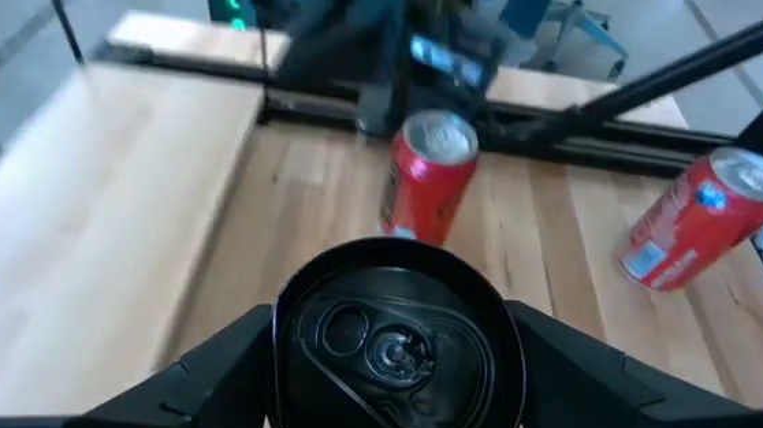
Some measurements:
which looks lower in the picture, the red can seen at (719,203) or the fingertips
The fingertips.
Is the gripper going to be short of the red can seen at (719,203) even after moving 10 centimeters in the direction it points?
Yes.
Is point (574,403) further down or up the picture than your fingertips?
Down.
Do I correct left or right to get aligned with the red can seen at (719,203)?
Right.
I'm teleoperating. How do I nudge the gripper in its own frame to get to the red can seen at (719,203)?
Right by 26.6 centimeters, then down by 2.4 centimeters, then forward by 22.3 centimeters.
